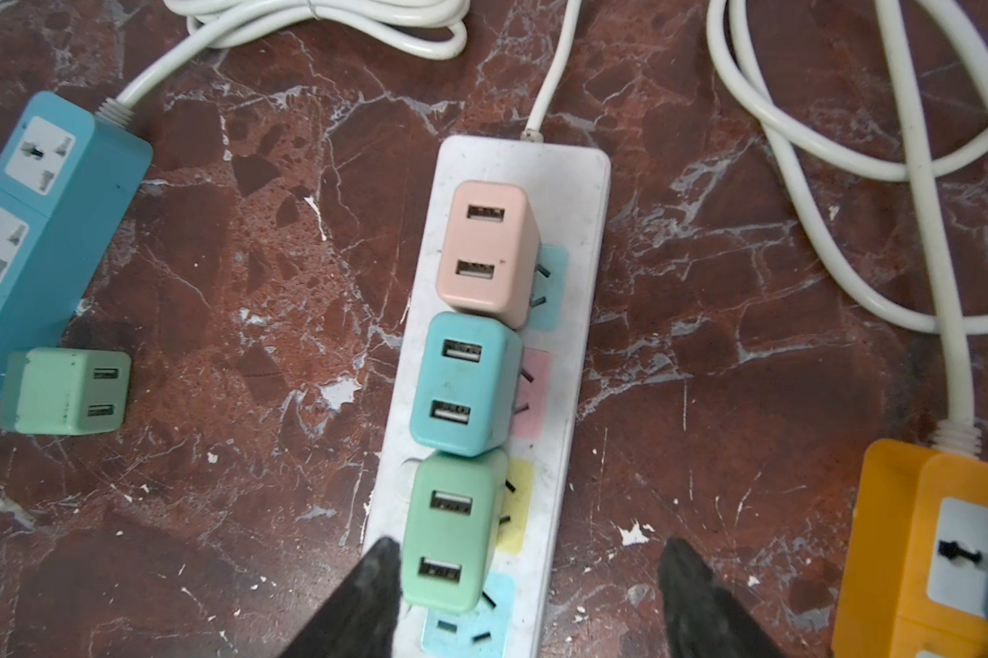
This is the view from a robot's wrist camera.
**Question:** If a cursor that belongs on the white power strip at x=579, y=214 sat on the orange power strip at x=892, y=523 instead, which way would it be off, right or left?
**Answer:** Right

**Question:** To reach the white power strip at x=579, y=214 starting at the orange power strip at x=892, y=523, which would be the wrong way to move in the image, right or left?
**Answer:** Right

